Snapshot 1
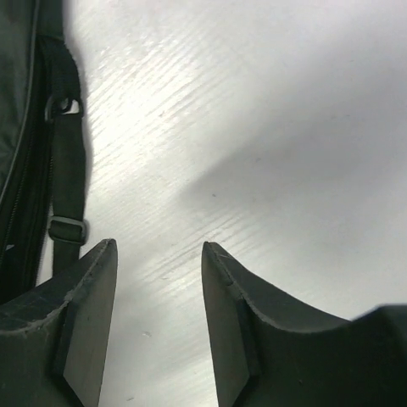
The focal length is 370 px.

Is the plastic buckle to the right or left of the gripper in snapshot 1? Left.
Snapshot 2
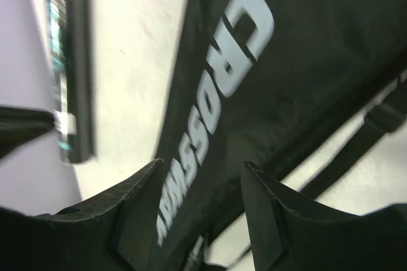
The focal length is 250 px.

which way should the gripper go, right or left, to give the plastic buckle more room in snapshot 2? Left.
